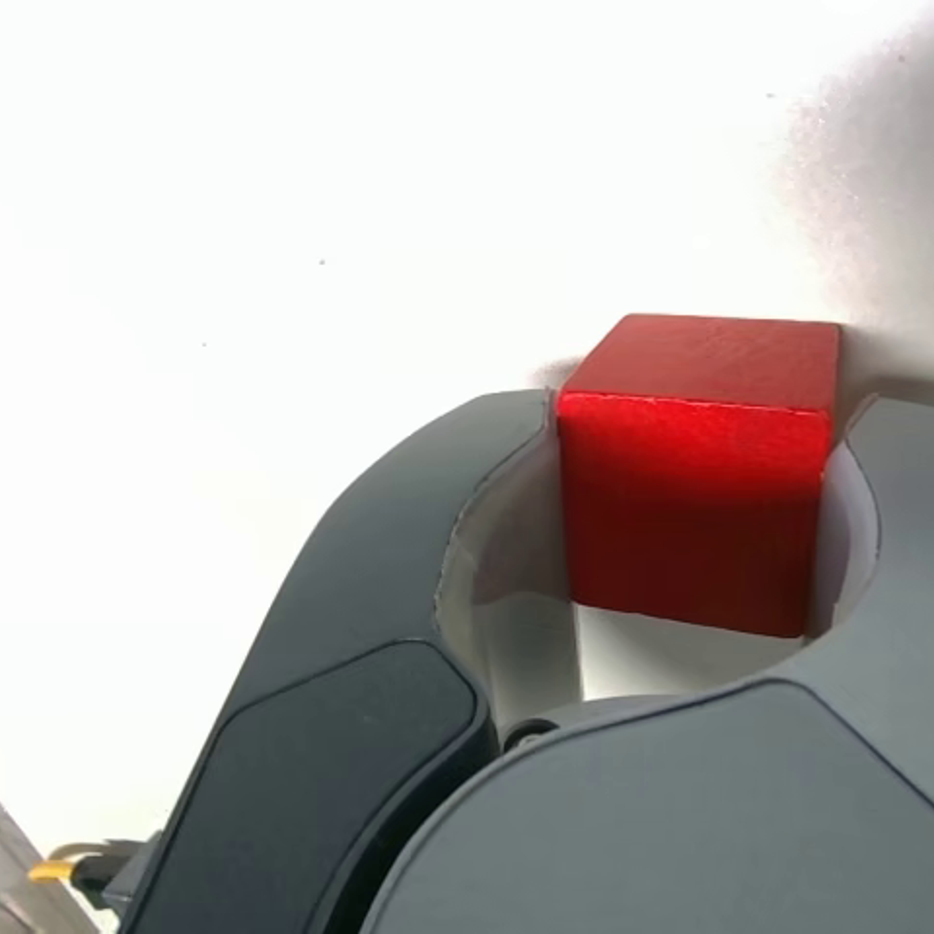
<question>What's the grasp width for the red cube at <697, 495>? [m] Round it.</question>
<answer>Close to 0.04 m.</answer>
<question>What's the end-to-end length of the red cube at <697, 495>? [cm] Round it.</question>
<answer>I'd say 5 cm.</answer>
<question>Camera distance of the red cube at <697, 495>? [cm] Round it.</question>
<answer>The red cube at <697, 495> sits about 11 cm away.</answer>
